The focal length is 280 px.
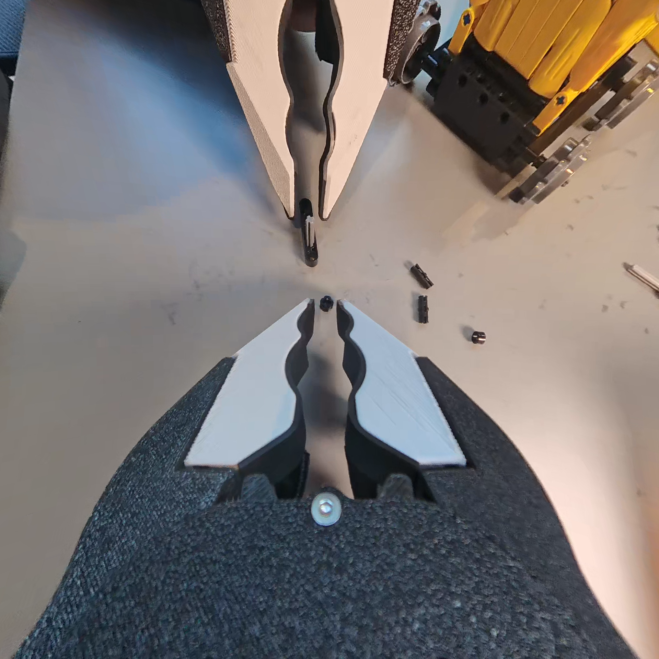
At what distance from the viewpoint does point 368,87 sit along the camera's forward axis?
12.0cm

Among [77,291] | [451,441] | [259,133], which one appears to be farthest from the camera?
[77,291]

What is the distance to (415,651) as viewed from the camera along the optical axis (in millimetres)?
37

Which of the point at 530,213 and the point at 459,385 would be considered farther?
the point at 530,213

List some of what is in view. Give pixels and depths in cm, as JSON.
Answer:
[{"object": "beam", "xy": [309, 246], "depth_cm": 15.7}, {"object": "thin white stick", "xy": [645, 281], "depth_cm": 17.0}, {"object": "small black bush", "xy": [326, 304], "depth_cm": 15.7}]

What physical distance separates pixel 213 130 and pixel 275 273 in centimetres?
10.4

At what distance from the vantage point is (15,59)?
0.26 metres

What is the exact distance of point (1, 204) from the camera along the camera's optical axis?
0.526ft

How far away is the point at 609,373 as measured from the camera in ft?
0.53

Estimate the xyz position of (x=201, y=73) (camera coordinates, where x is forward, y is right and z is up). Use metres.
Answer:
(0.183, -0.084, 0.169)

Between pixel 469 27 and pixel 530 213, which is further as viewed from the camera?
pixel 530 213

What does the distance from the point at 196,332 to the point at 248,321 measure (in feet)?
0.10

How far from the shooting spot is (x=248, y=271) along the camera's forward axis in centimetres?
16.1

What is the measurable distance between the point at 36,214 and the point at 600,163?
355 mm

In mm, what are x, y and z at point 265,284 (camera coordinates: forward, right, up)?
(160, -37, 26)

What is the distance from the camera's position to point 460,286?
166 mm

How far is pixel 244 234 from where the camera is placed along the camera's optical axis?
0.17 meters

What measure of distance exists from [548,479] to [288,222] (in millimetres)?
205
